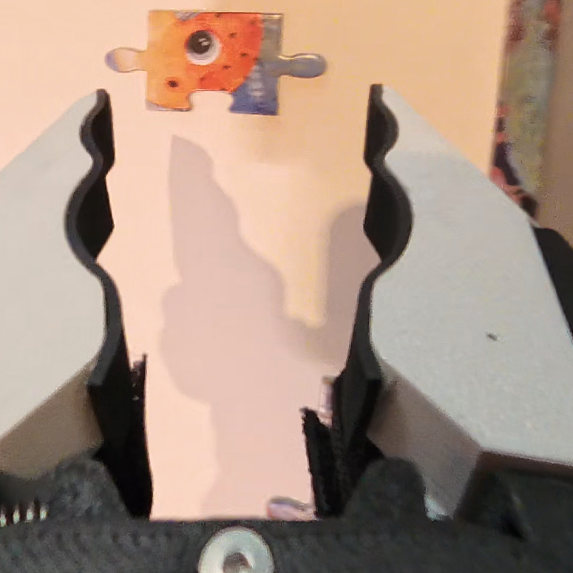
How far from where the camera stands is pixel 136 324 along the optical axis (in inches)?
8.81

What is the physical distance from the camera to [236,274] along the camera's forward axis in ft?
0.700

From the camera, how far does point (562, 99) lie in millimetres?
183

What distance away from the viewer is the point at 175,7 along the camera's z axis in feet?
0.615
